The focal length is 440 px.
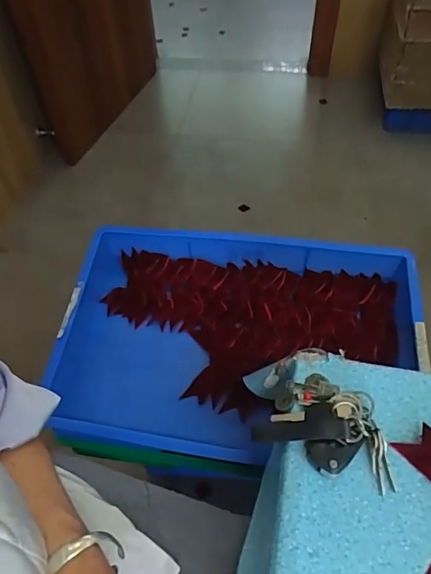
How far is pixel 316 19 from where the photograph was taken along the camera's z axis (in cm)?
186.0

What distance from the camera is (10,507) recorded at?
0.237 meters

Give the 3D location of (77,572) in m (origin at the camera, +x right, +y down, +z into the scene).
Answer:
(-0.080, 0.165, 0.252)

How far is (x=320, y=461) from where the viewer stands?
40.0 centimetres

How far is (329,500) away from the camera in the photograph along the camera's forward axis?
39.2cm

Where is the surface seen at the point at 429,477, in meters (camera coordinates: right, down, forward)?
(0.189, 0.169, 0.396)

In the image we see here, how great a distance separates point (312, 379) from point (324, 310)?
0.324 m

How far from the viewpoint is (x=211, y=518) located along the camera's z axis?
51.5 cm

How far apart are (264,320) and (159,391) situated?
8.32 inches

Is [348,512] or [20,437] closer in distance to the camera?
[20,437]

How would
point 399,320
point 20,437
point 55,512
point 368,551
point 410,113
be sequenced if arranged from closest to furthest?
point 55,512, point 20,437, point 368,551, point 399,320, point 410,113

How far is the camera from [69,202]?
1914mm

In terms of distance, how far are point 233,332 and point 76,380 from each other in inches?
10.70

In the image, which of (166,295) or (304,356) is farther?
(166,295)

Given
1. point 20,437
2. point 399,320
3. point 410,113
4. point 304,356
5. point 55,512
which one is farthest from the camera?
point 410,113

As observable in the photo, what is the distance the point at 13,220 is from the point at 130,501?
1561 mm

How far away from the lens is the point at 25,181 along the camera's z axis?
5.953 feet

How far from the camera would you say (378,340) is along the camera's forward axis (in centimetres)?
73.2

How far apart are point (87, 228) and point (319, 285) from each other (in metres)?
1.462

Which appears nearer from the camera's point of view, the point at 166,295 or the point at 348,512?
the point at 348,512

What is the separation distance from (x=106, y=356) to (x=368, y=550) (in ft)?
1.625

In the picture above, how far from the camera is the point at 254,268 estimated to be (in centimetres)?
80.8

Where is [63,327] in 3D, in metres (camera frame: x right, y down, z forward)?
(-0.237, 0.063, 0.682)
